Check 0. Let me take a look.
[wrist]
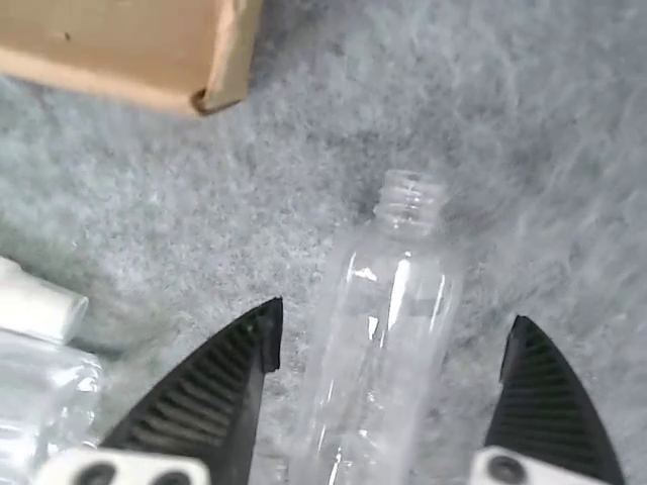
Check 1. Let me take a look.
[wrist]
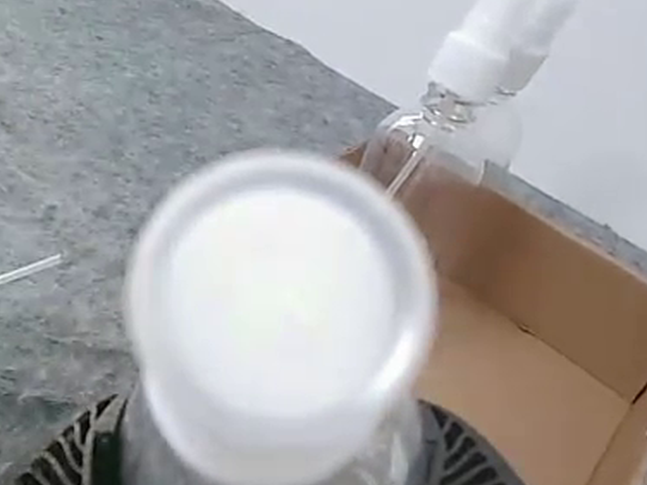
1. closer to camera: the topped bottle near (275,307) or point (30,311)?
the topped bottle near (275,307)
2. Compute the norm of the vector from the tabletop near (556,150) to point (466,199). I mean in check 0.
approximately 0.032m
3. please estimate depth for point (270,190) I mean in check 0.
approximately 0.152m
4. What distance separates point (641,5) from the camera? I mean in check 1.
approximately 0.440m
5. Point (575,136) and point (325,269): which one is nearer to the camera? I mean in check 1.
point (325,269)
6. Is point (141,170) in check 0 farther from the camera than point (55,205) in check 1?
no
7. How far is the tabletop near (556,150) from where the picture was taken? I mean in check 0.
approximately 0.150m
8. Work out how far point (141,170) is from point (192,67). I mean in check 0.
approximately 0.037m
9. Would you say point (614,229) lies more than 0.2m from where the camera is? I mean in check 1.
yes
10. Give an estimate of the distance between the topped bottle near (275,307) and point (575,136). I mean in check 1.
approximately 0.443m
